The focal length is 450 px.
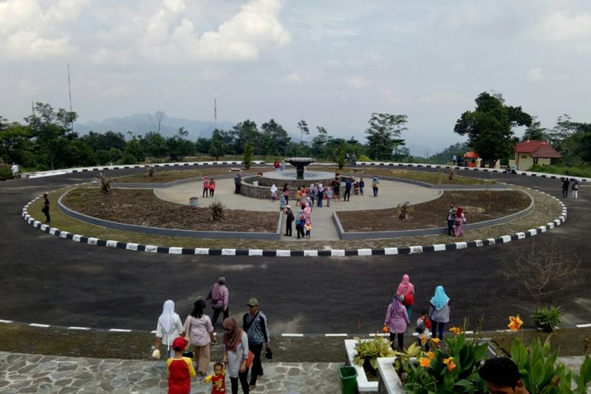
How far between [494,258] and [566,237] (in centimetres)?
563

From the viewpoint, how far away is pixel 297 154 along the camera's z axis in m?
73.1

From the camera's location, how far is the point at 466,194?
29.5 meters

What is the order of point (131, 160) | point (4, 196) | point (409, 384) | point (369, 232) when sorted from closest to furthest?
point (409, 384) → point (369, 232) → point (4, 196) → point (131, 160)

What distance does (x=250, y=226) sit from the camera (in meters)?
19.3

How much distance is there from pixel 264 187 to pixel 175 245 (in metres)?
11.4

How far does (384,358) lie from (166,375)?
155 inches

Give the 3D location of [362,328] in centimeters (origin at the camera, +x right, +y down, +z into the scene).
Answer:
(154, 301, 1023)

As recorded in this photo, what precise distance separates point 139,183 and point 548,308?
1078 inches

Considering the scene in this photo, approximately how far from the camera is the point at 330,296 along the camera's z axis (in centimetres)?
1208

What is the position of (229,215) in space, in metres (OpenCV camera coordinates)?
(-3.15, 0.89, 21.38)

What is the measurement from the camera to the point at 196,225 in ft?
63.7

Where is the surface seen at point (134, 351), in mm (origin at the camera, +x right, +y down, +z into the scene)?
(-3232, 3106, 8953)

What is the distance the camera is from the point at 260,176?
31594 millimetres

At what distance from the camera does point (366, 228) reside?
63.2 feet

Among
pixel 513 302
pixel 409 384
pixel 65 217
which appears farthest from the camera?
pixel 65 217

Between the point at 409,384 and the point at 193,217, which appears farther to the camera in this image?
the point at 193,217

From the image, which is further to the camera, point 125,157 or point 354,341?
point 125,157

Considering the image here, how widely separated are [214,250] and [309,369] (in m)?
8.59

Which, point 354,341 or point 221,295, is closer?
point 354,341

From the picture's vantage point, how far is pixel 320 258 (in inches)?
620

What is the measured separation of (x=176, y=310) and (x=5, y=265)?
746 centimetres

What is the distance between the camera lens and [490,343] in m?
8.09
